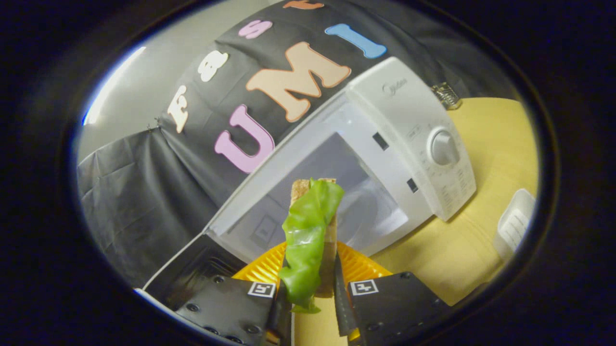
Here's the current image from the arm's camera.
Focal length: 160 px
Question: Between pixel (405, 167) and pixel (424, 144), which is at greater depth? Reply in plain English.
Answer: Farther: pixel (405, 167)

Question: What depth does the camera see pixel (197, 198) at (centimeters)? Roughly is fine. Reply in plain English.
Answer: About 74 centimeters.

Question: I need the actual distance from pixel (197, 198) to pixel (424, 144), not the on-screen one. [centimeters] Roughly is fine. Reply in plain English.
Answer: Approximately 101 centimeters.

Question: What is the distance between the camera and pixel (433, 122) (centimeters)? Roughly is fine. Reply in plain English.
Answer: Its depth is about 11 centimeters.

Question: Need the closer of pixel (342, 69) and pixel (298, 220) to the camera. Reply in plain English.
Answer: Pixel (298, 220) sits closer.

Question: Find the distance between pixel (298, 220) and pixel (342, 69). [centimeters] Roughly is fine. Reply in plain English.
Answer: It comes to 63 centimeters.

